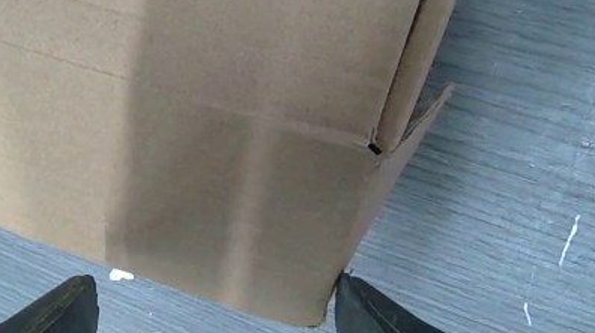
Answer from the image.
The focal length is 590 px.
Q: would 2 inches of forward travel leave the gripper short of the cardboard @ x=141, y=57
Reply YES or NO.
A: NO.
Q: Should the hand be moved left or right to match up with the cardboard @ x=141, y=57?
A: Left.
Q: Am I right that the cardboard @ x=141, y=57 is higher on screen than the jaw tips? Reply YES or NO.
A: YES.
